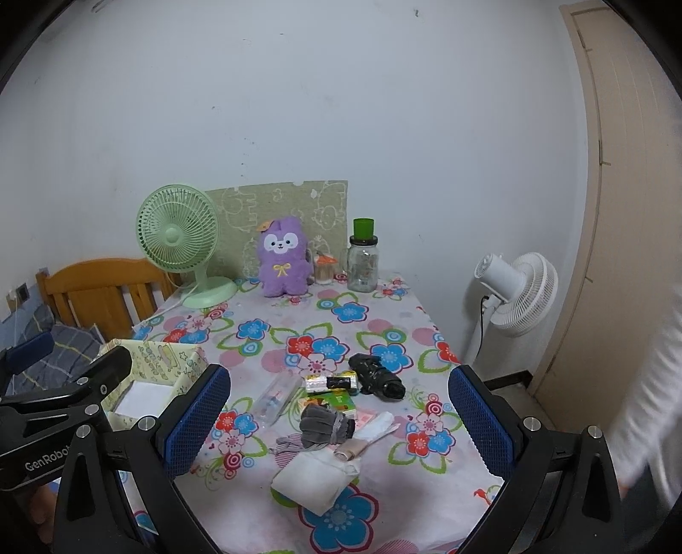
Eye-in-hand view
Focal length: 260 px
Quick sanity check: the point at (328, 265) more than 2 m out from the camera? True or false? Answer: False.
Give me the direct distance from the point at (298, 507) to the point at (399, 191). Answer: About 0.767 m.
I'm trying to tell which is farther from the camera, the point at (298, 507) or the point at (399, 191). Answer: The point at (399, 191).
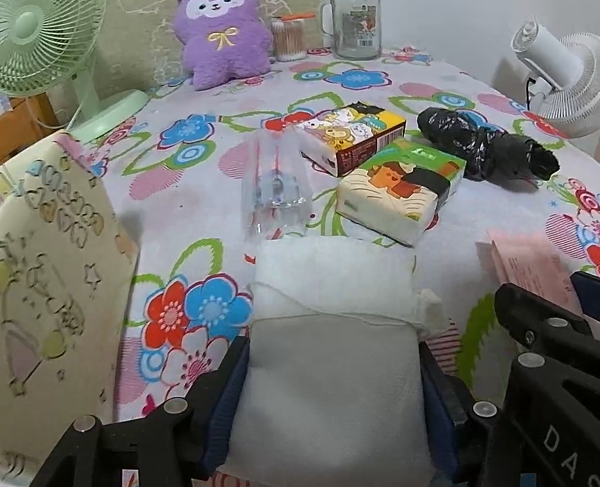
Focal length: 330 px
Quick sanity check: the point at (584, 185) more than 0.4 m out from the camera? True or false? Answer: False.
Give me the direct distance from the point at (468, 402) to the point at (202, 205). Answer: About 0.200 m.
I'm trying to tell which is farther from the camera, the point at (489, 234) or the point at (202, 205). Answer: The point at (202, 205).
